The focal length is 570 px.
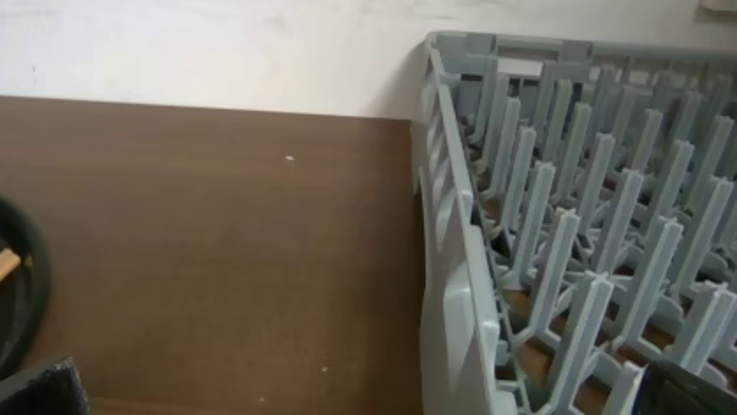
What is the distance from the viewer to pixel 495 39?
569mm

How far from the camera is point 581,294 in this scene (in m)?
0.257

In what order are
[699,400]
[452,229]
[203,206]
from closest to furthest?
[699,400], [452,229], [203,206]

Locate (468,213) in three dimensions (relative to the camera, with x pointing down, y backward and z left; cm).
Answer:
(0.3, -27.2, -4.7)

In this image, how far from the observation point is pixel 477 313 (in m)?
0.213

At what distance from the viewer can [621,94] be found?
1.879 ft

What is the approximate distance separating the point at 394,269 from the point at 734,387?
8.28 inches

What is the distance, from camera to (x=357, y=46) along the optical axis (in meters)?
0.582

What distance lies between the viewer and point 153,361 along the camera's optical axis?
318 millimetres

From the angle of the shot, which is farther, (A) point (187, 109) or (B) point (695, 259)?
(A) point (187, 109)

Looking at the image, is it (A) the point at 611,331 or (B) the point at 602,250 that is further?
(B) the point at 602,250

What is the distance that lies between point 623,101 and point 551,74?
74 millimetres

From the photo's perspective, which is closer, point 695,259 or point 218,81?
point 695,259

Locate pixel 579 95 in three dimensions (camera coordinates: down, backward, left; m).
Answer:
(-0.117, -0.594, -0.220)

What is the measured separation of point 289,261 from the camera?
40.1cm

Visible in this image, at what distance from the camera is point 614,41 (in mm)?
578

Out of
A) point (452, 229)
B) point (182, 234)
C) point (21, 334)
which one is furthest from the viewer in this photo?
point (182, 234)

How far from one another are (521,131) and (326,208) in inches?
6.41

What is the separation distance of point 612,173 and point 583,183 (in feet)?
0.323

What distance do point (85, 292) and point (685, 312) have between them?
0.386 metres

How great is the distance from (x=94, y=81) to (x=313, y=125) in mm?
243

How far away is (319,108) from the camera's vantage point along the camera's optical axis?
617mm

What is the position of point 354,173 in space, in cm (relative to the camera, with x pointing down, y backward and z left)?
(-3.1, -51.4, 1.3)
